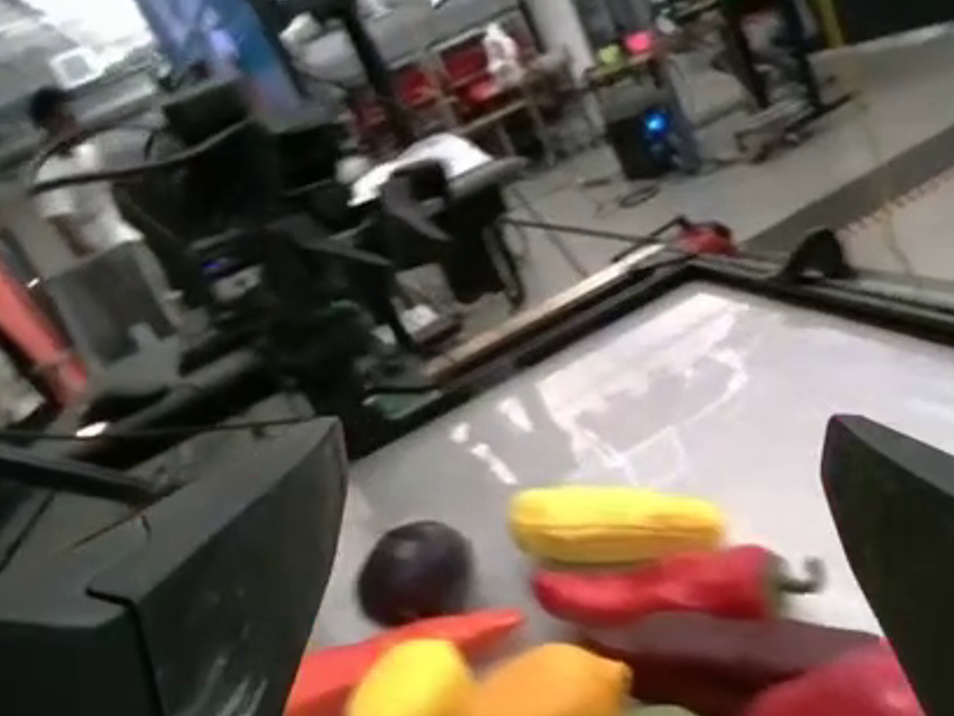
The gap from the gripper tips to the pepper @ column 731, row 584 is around 240 mm.
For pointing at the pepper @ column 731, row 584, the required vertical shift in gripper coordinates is down.
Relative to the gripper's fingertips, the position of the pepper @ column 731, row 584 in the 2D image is lower.
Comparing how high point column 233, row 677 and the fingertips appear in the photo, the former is lower.
